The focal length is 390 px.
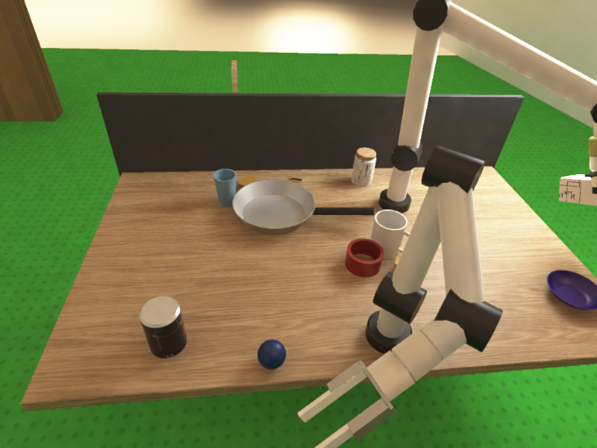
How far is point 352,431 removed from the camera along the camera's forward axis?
21.62 inches

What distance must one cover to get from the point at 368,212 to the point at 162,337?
2.022ft

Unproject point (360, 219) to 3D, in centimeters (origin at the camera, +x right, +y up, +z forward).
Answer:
(18.3, 1.4, 115.5)

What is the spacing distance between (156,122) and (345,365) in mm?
893

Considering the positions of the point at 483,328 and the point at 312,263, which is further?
the point at 312,263

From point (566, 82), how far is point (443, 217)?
1.747 ft

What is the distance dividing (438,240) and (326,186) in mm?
635

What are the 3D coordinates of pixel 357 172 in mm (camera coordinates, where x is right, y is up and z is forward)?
(190, 166, 1259)

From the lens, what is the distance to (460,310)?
1.908 ft

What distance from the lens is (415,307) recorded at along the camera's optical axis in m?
0.71

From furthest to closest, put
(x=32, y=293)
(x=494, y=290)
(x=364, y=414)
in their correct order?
1. (x=32, y=293)
2. (x=494, y=290)
3. (x=364, y=414)

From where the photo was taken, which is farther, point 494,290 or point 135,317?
point 494,290

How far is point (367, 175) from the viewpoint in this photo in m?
1.25

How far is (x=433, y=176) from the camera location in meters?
0.65

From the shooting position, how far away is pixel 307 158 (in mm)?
1328

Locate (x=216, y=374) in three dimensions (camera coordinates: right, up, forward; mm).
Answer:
(-160, -293, 756)

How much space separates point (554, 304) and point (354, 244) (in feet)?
1.63

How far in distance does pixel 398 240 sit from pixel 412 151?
0.818 ft

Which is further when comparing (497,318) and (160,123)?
(160,123)

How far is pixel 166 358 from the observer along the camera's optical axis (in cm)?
77.2

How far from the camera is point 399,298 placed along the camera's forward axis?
2.378ft

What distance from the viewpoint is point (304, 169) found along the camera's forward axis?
135.3cm

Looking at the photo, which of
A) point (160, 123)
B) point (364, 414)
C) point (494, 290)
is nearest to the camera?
point (364, 414)
